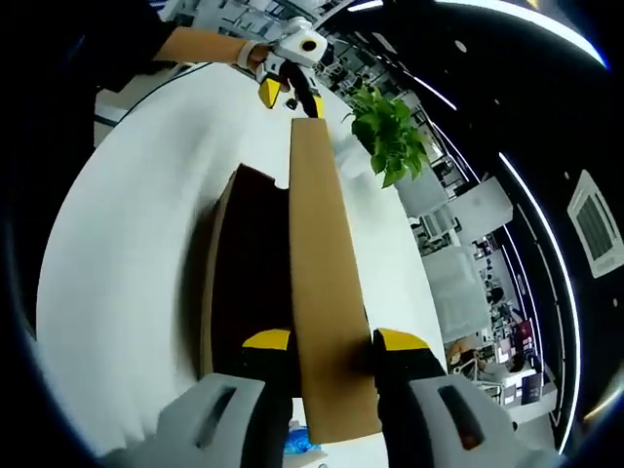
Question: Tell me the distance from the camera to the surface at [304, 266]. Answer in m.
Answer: Roughly 0.122m.

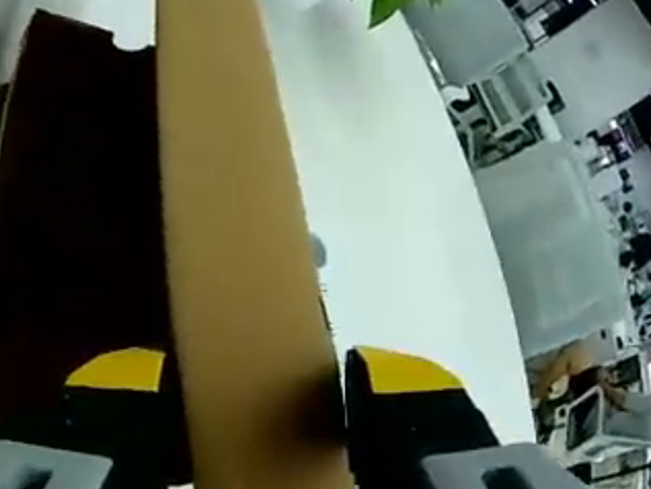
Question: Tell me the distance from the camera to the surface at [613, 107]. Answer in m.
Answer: Roughly 4.374m.

